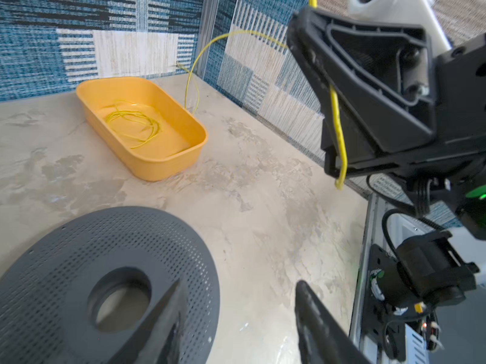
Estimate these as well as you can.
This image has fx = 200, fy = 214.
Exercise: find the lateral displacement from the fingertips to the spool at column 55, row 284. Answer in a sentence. Seen from the wrist camera, the spool at column 55, row 284 is offset from the fingertips by 17.0 cm to the left.
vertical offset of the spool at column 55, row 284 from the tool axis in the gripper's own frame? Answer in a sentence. The TCP, moving up or down in the gripper's frame to center on the spool at column 55, row 284, needs to go 8.2 cm down.
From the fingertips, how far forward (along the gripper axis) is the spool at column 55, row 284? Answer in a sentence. The fingertips would draw level with the spool at column 55, row 284 after a forward move of 6.8 cm.
